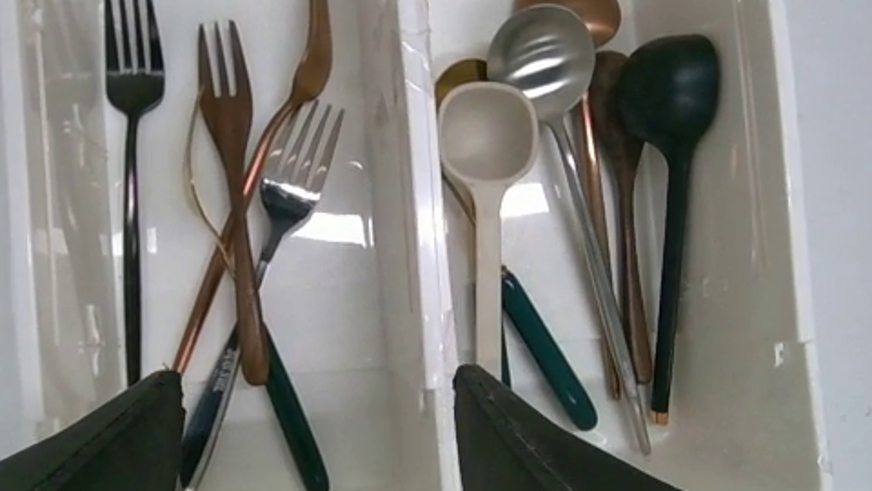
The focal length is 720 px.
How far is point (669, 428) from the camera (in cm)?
34.1
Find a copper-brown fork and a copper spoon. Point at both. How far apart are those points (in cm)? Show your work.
Copper-brown fork: pixel (224, 99), depth ~ 32.6 cm
Copper spoon: pixel (620, 144), depth ~ 33.8 cm
Gap in the image plane ~ 18.6 cm
Depth gap = 33.8 - 32.6 = 1.2 cm
Distance = sqrt(gap in the image plane**2 + depth gap**2) = sqrt(18.6**2 + 1.2**2) = 18.6 cm
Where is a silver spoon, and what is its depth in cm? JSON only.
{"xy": [544, 48], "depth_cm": 31.2}
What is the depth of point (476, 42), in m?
0.34
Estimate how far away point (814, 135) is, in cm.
36.4
